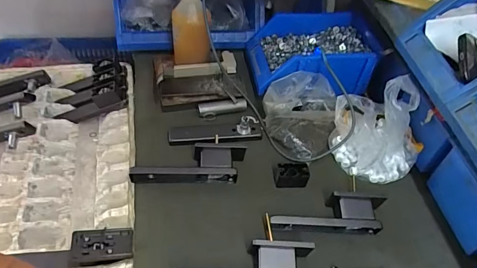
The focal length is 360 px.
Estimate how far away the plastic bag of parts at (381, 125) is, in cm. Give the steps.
Opposite edges: (390, 79), (390, 182)
True size ≈ 17.2 cm
Size in the image = 182 - 79 = 103 px
Depth = focal length * true size / size in the image = 360 * 17.2 / 103 = 60.1 cm
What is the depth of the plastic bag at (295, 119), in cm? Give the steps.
Opposite edges: (299, 71), (299, 158)
True size ≈ 15.8 cm
Size in the image = 158 - 71 = 87 px
Depth = focal length * true size / size in the image = 360 * 15.8 / 87 = 65.4 cm
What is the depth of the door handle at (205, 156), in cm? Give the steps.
Opposite edges: (129, 169), (237, 169)
True size ≈ 17.4 cm
Size in the image = 237 - 129 = 108 px
Depth = focal length * true size / size in the image = 360 * 17.4 / 108 = 58.0 cm
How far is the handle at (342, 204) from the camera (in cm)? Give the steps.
Opposite edges: (266, 217), (381, 223)
True size ≈ 17.6 cm
Size in the image = sqrt((381 - 266)^2 + (223 - 217)^2) = 115 px
Depth = focal length * true size / size in the image = 360 * 17.6 / 115 = 55.1 cm
